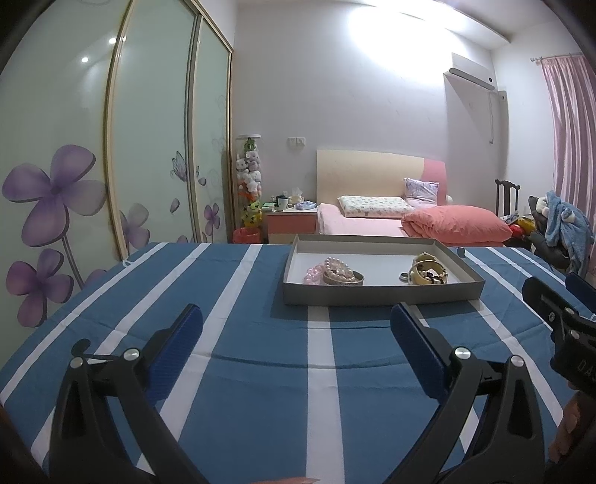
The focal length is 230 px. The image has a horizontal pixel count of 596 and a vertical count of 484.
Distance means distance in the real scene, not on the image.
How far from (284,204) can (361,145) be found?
1.003 m

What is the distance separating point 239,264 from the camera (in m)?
0.430

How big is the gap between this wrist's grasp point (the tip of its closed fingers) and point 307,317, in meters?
0.164

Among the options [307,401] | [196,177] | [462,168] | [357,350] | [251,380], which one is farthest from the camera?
[462,168]

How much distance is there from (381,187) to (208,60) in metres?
2.036

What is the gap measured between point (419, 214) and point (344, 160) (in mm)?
1054

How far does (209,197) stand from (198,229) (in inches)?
13.22

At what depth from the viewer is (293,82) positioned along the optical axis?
6.297 ft

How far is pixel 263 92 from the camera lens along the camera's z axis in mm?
1961

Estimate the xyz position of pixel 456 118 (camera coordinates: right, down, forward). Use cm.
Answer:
(187.9, -146.8, 191.8)

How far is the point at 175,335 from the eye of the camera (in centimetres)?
7.7

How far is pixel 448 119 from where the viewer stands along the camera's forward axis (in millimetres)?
1937

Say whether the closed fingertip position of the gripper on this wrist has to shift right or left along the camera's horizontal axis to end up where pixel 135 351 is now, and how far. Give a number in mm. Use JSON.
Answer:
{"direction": "left", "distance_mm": 58}

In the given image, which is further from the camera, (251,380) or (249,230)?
(249,230)

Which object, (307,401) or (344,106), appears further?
(344,106)

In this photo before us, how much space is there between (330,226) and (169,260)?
1.318 meters

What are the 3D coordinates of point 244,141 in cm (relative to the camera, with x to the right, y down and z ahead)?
(-52.3, -99.6, 205.3)

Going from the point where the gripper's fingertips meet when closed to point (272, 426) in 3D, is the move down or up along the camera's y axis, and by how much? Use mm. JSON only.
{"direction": "down", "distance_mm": 115}

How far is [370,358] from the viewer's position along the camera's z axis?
211mm

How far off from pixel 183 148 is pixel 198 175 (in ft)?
0.876

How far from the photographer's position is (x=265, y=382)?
7.33 inches

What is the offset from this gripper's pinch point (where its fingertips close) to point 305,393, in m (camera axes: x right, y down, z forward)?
(0.008, 0.102, 0.045)

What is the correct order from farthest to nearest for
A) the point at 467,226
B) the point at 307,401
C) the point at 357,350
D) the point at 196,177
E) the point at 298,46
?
the point at 298,46 > the point at 196,177 > the point at 467,226 > the point at 357,350 > the point at 307,401

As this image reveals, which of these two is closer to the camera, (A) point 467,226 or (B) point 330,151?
(A) point 467,226

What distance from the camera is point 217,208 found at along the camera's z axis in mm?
1954

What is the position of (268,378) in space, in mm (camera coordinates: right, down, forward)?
(-28, 130, 191)

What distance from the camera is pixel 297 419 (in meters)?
0.148
